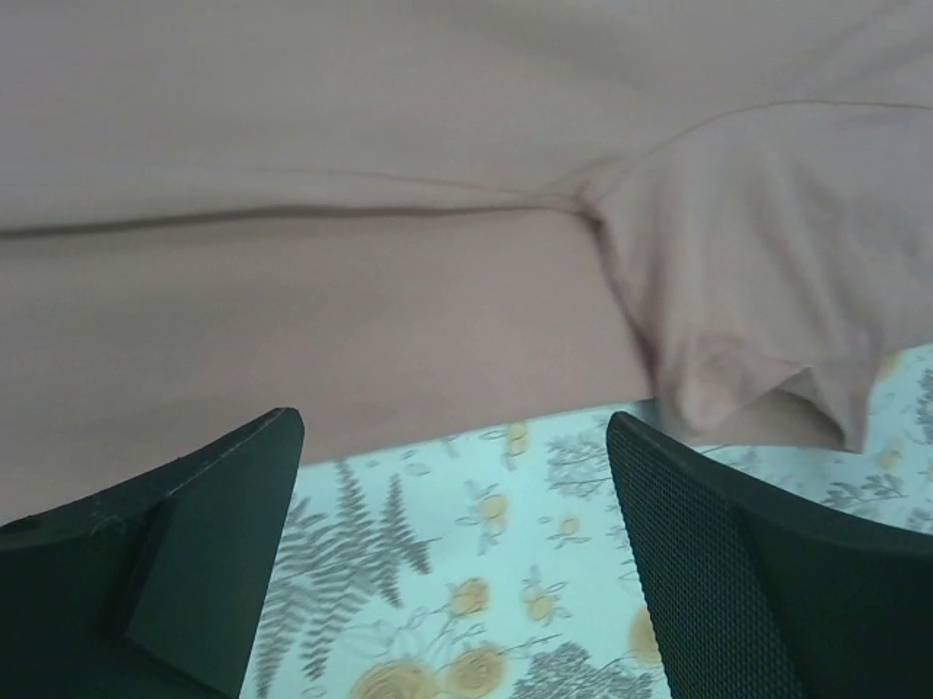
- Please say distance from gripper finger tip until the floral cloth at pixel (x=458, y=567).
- 134 mm.
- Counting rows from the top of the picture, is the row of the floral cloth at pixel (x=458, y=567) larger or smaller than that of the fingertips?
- Larger.
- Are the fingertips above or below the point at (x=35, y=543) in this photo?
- Above.
